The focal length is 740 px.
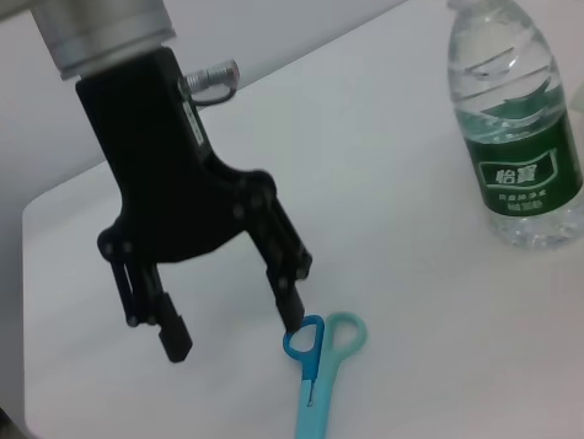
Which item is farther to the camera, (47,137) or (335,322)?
(47,137)

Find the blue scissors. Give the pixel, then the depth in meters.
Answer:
(314, 391), 0.431 meters

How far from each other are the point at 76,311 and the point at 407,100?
349 millimetres

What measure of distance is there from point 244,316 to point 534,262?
0.636 ft

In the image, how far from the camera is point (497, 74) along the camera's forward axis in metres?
0.406

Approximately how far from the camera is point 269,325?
502mm

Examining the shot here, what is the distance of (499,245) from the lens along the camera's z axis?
48.2cm

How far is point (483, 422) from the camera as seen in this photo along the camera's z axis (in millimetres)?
380

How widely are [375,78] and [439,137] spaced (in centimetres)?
16.2

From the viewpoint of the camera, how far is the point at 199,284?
57.3 centimetres

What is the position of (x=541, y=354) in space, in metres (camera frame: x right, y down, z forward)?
(0.130, 0.070, 0.401)

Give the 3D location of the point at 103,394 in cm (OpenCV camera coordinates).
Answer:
(-12.8, 11.9, 50.9)

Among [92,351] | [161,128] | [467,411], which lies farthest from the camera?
[92,351]

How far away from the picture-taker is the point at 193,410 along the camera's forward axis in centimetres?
46.4

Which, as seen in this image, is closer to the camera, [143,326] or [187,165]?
[187,165]

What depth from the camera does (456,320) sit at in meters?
0.443

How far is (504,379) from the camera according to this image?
0.396 meters

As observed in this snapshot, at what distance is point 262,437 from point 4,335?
603mm
